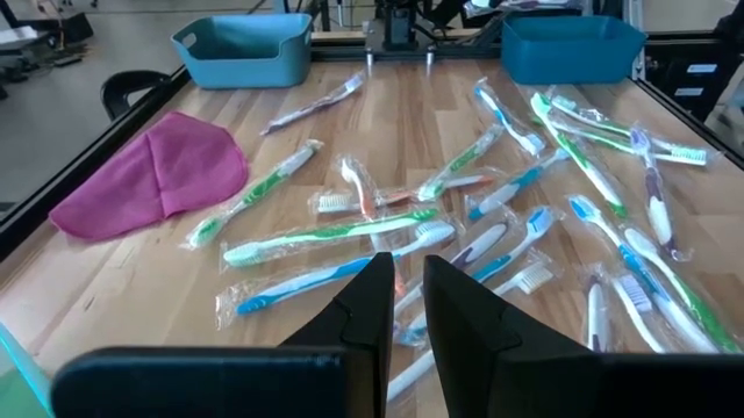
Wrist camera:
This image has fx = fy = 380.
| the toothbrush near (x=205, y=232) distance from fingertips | 28.8 centimetres |
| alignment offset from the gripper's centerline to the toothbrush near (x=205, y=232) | 16.7 centimetres left / 7.9 centimetres down |
